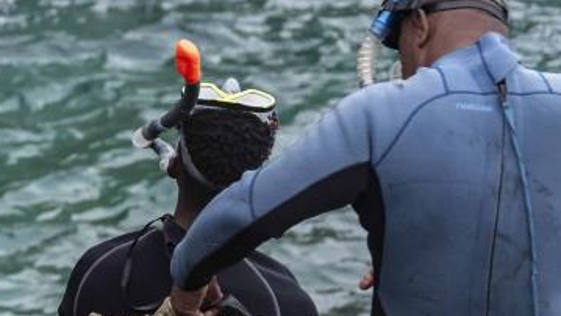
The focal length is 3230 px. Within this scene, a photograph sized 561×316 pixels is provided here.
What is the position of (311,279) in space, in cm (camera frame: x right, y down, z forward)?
(16, 62, 1655)

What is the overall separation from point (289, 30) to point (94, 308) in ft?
40.7

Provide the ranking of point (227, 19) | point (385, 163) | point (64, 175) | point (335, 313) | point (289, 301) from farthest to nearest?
point (227, 19)
point (64, 175)
point (335, 313)
point (289, 301)
point (385, 163)

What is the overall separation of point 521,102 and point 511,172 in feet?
0.62

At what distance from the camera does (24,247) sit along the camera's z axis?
17.4 m

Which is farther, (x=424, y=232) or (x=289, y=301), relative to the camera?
(x=289, y=301)

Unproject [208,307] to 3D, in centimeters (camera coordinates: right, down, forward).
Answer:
(-19, 39, 841)

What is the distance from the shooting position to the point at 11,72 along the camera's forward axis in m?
21.2

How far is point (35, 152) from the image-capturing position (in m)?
19.4

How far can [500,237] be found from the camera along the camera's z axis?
7.59 metres

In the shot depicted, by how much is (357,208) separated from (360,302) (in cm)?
817

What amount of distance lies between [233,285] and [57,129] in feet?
34.9

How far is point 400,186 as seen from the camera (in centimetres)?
759

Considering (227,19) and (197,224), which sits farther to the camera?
(227,19)

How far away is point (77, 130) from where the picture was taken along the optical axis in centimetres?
1984

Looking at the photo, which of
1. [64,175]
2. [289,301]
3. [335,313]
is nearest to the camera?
[289,301]

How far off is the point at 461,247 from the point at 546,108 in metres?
0.39

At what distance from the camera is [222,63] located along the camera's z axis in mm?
21108

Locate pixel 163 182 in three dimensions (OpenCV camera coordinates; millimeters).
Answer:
(-677, 140, 18632)

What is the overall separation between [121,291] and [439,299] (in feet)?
6.54

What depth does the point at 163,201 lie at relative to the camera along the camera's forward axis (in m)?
18.3

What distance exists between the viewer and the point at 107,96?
2058cm

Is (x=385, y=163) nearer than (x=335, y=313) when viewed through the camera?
Yes
